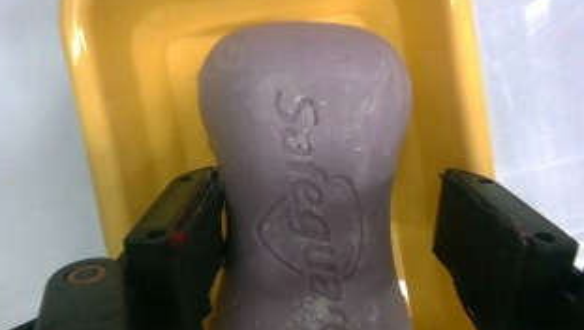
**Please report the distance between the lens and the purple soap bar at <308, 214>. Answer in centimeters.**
7.7 cm or so.

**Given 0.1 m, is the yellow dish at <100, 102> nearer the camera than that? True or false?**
true

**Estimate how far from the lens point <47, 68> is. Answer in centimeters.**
I'd estimate 12.0 cm.

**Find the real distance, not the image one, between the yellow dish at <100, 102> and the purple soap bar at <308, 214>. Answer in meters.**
It's about 0.050 m.

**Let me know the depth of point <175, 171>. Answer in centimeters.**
Estimated at 11.0 cm.

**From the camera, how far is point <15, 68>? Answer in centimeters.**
I'd say 11.9 cm.

